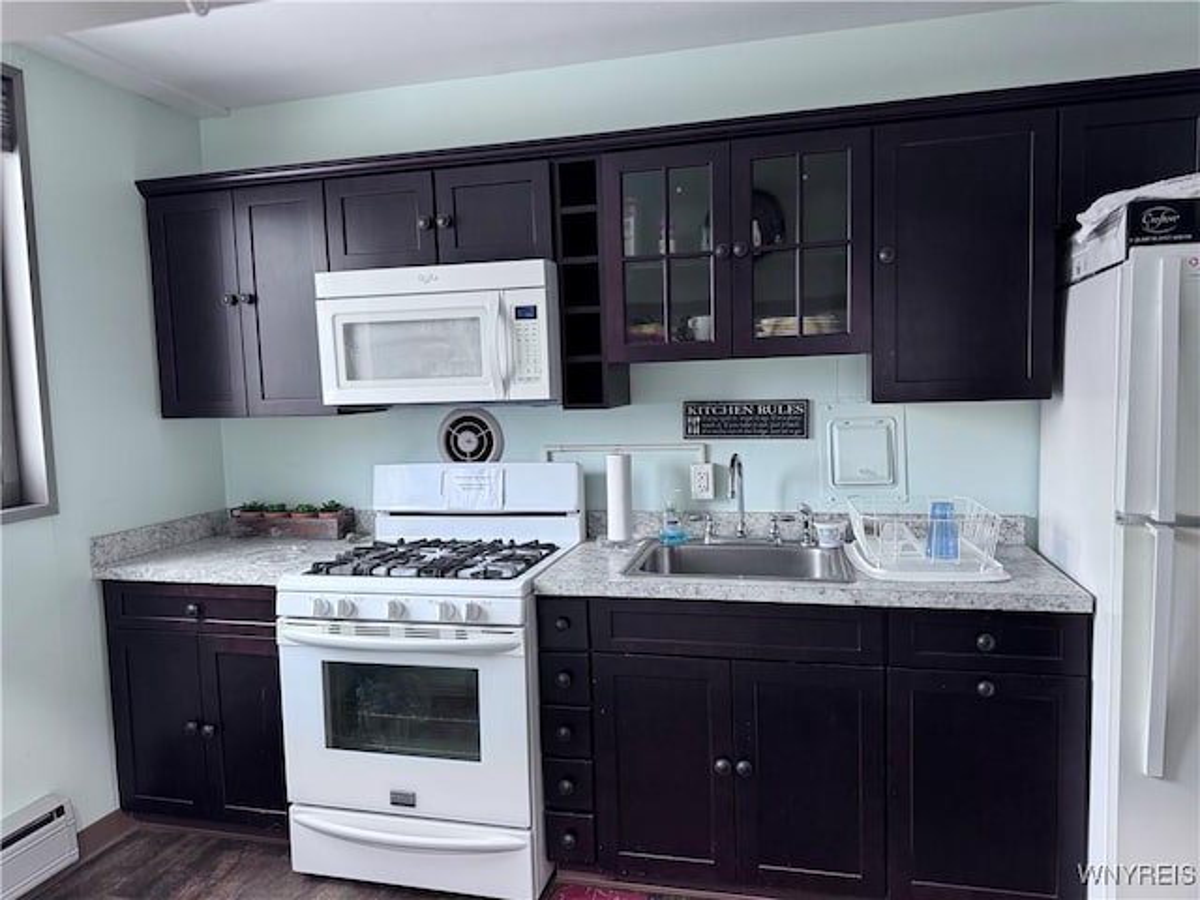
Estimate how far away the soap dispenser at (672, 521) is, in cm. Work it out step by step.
Edge pixels: (673, 492), (672, 544)
Actual size ≈ 17.4 cm
Size in the image = sqrt((673 - 672)^2 + (544 - 492)^2) = 52 px
Focal length ≈ 800 px
Depth = focal length * actual size / size in the image = 800 * 17.4 / 52 = 267.7 cm
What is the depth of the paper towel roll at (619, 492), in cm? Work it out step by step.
Edge pixels: (618, 453), (620, 543)
Actual size ≈ 29.3 cm
Size in the image = sqrt((620 - 618)^2 + (543 - 453)^2) = 90 px
Depth = focal length * actual size / size in the image = 800 * 29.3 / 90 = 260.4 cm
